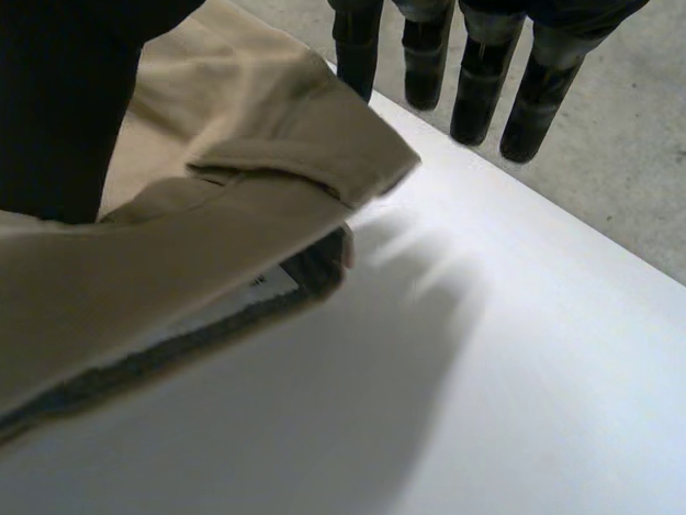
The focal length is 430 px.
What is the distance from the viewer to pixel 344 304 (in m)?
0.277

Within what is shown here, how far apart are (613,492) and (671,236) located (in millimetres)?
325

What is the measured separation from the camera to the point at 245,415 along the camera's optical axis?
20.3 centimetres

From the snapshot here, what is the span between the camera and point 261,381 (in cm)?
21.9

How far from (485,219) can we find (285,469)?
0.304 meters

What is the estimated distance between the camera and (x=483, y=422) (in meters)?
0.247

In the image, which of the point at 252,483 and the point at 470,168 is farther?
the point at 470,168

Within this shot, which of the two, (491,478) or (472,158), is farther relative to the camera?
(472,158)

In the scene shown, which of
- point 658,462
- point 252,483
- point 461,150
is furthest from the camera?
point 461,150

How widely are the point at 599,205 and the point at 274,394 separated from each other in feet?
1.423

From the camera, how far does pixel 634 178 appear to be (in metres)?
0.456

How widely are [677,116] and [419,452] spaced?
16.88 inches

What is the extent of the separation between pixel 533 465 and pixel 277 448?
14.4 centimetres

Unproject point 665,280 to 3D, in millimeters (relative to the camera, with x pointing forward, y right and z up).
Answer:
(455, 341, -24)

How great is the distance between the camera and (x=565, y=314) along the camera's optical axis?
0.347 m

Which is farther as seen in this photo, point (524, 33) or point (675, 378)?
point (524, 33)

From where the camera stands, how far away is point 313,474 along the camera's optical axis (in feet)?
0.643

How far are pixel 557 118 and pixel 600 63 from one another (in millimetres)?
64

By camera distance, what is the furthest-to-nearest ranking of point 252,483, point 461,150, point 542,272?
point 461,150 → point 542,272 → point 252,483

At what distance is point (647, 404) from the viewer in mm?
305

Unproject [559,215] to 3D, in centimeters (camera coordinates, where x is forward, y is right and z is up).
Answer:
(48.0, 24.0, 4.7)

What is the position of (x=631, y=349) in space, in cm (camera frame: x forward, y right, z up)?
(34.4, 23.1, -7.4)

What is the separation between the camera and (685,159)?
431 mm
